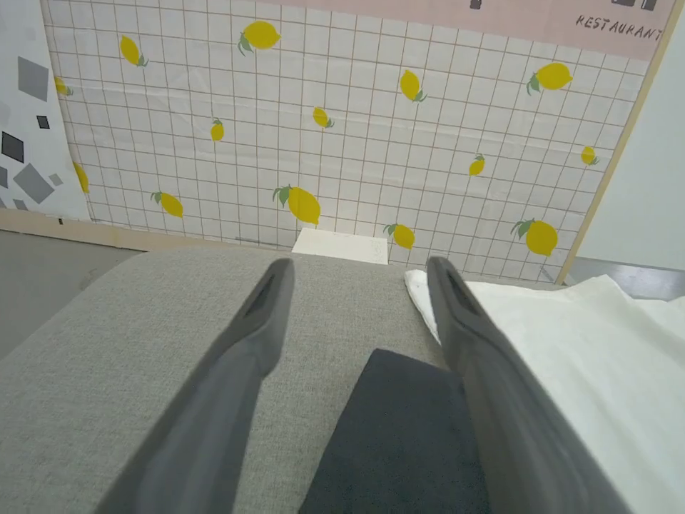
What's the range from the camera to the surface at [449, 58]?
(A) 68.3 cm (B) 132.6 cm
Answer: (A) 68.3 cm
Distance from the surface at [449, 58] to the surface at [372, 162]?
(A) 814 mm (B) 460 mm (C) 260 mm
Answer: (C) 260 mm
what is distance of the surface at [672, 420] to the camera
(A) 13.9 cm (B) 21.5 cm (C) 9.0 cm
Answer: (B) 21.5 cm
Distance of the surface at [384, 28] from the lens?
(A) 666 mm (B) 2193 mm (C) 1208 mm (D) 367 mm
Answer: (A) 666 mm
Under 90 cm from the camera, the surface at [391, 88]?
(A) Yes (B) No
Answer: (A) Yes
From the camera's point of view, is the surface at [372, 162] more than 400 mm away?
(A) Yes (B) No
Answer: (A) Yes
